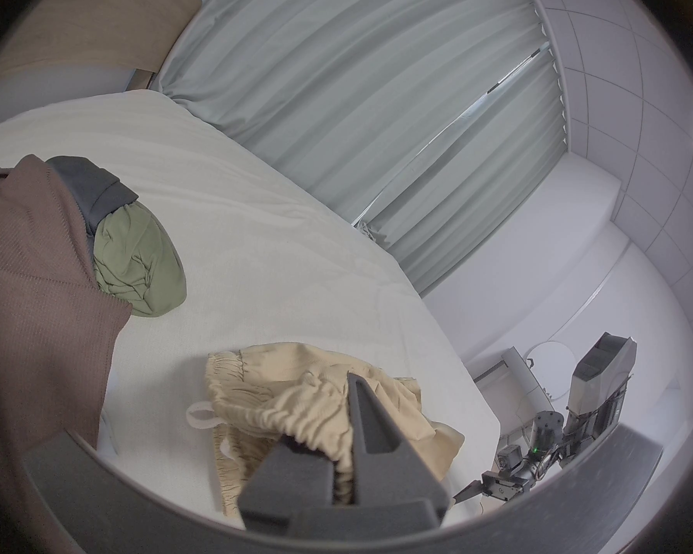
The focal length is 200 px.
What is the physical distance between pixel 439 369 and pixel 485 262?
176.7cm

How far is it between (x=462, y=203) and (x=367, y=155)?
98.1 cm

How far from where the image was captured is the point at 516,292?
5.624ft

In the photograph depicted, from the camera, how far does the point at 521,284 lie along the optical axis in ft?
5.549

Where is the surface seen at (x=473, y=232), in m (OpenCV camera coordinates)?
(1.270, -0.437, 1.781)

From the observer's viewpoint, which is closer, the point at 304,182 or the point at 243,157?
the point at 243,157

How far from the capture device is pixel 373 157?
3.546 feet

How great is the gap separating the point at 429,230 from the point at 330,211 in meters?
0.935

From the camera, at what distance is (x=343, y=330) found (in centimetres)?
40.4

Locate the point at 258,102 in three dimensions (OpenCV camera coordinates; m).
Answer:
(-0.400, -0.814, 0.693)

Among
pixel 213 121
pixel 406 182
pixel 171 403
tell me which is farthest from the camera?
pixel 406 182

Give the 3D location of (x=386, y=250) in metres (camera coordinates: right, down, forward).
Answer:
(0.341, -0.221, 1.686)

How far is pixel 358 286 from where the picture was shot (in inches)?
24.82

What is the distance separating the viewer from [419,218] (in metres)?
1.504

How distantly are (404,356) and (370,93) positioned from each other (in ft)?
3.958

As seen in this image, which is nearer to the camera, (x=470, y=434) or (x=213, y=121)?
(x=470, y=434)

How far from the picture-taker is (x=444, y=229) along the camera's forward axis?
66.07 inches

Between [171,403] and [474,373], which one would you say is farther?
[474,373]

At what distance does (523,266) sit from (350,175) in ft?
6.447

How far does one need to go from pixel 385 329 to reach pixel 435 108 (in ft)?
4.259

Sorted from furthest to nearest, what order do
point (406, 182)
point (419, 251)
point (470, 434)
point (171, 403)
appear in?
point (419, 251), point (406, 182), point (470, 434), point (171, 403)

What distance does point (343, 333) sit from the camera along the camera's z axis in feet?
1.293

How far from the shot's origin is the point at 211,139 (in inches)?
22.48
